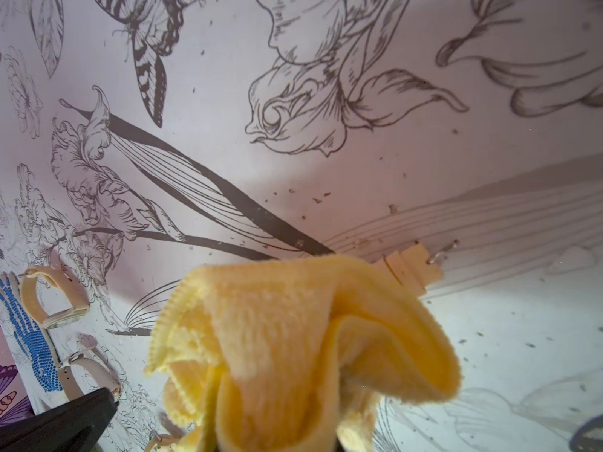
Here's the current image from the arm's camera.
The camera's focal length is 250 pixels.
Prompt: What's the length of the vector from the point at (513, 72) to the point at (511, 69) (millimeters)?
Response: 1

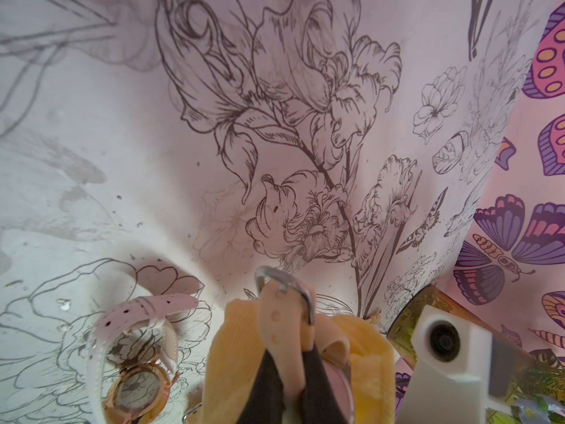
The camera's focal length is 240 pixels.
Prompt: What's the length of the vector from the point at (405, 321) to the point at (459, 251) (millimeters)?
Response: 184

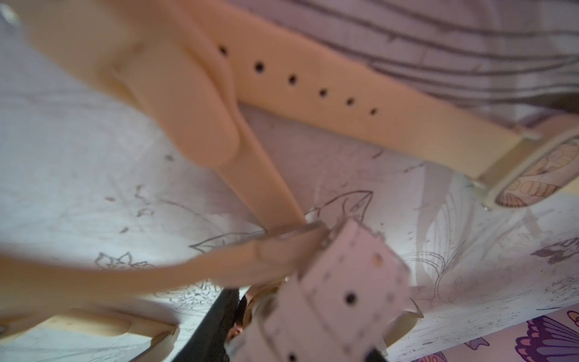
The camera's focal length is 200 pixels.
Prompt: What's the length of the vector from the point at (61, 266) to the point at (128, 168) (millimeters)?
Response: 51

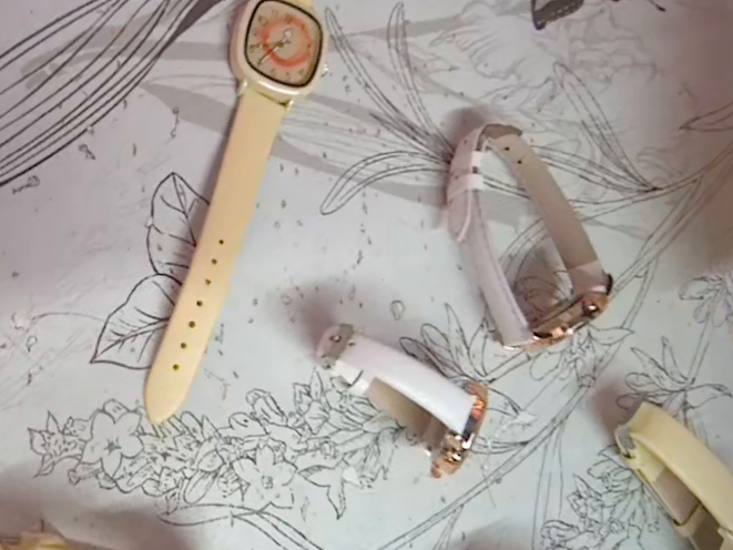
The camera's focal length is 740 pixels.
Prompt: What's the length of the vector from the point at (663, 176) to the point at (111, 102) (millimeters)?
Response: 231

